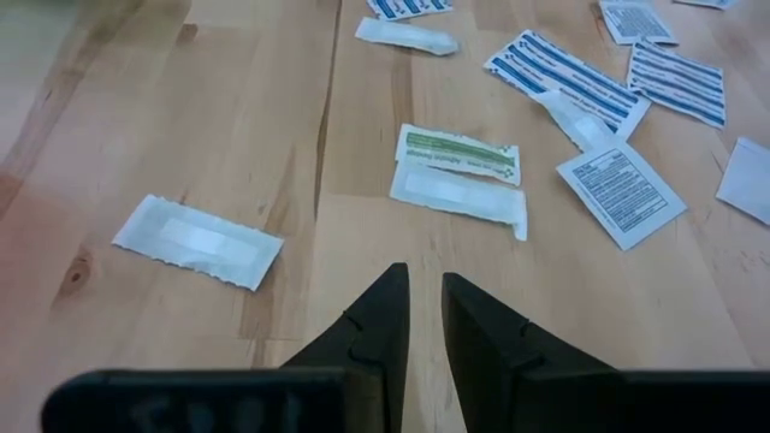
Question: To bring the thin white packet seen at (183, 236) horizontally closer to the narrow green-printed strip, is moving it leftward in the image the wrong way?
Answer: Yes.

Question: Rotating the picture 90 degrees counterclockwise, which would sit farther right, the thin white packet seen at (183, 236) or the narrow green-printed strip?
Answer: The thin white packet.

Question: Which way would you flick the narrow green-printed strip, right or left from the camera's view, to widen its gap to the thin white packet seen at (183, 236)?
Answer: Right.

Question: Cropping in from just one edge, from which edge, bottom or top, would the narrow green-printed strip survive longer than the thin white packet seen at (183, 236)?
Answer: Bottom.

